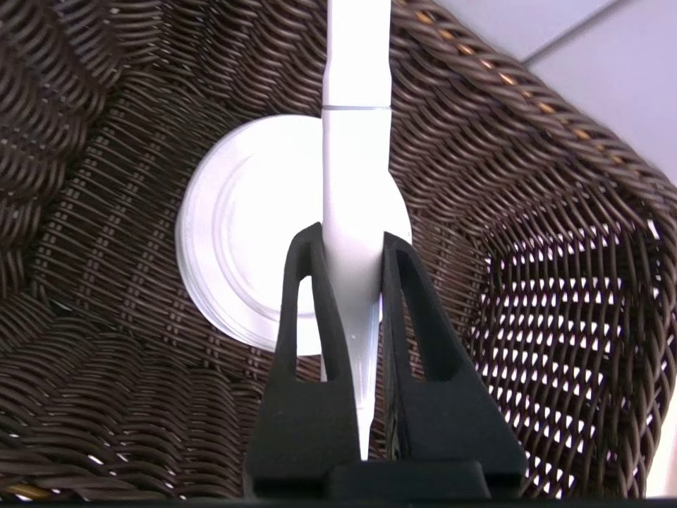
**Question:** Estimate the distance between the camera and the spot at (511, 217). Use cm. Format: JSON
**Answer:** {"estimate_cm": 25.7}

**Question:** What's the z-distance of the thin white marker at (358, 163) from the camera in cm? Format: JSON
**Answer:** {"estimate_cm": 10.3}

**Question:** The round white disc at (258, 232) to the thin white marker at (358, 163), how far in cm? Format: JSON
**Answer:** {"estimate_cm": 11.3}

**Question:** Say the depth of the spot at (592, 89). Use cm. Format: JSON
**Answer:** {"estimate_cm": 18.7}

**Question:** What's the camera's distance to the spot at (497, 303) in cm? Format: JSON
**Answer:** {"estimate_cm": 27.5}

**Question:** Between the round white disc at (258, 232) and the spot at (21, 339), which is at greater depth? Format: JSON
**Answer:** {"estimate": "round white disc at (258, 232)"}

**Question:** Distance between the spot at (511, 217) and the spot at (497, 303) please
Use cm. Format: JSON
**Answer:** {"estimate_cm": 5.2}

**Question:** Depth-wise, how much farther is the spot at (533, 241) than the spot at (246, 195) in cm? Format: JSON
**Answer:** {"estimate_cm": 5.5}

